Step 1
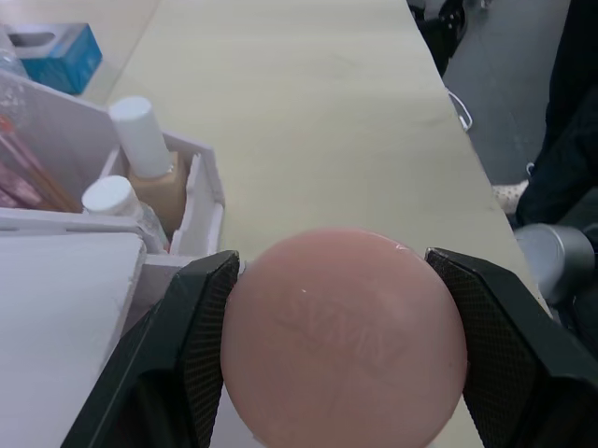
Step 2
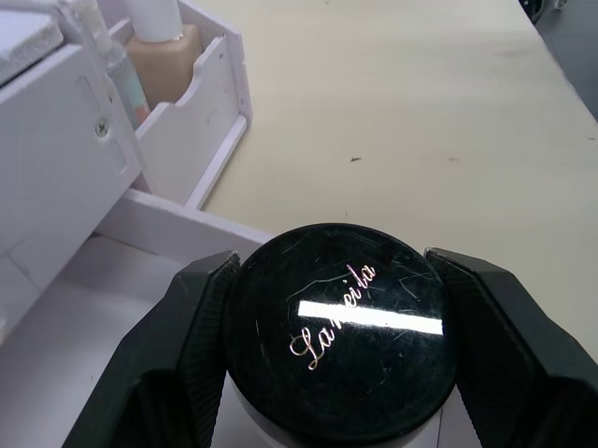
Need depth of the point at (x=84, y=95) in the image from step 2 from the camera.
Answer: around 10.3 centimeters
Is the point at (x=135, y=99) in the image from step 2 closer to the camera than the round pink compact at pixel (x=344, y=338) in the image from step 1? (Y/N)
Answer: N
